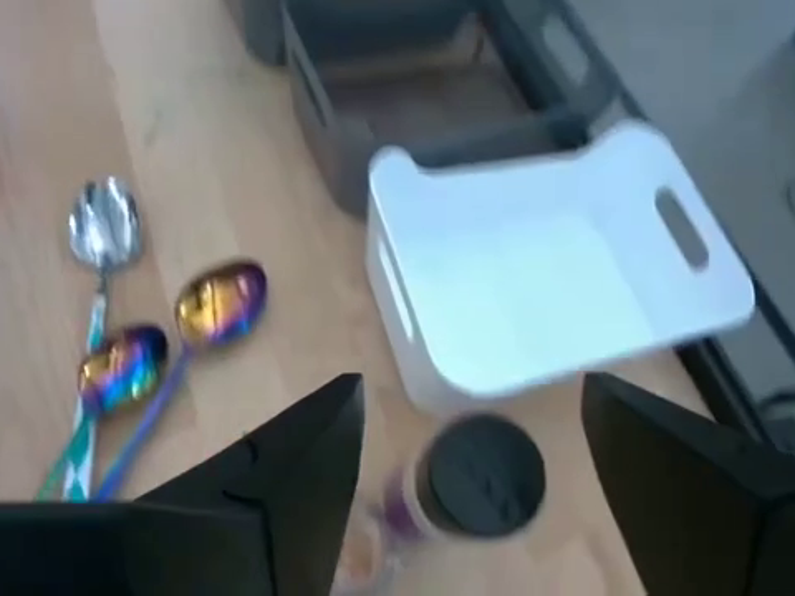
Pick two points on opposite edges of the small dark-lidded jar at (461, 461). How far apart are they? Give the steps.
Real span ~ 3.9 cm
Opposite edges: (460, 420), (465, 537)
Span in the image = sqrt((465 - 460)**2 + (537 - 420)**2) = 117 px
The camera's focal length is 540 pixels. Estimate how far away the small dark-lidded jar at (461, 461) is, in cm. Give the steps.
Depth = focal length * real span / span in the image = 540 * 3.9 / 117 = 18.0 cm
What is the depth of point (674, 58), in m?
2.01
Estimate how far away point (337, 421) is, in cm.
8.4
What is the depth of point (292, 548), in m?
0.07
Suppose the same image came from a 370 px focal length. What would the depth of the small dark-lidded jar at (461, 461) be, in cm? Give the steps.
Depth = focal length * real span / span in the image = 370 * 3.9 / 117 = 12.3 cm
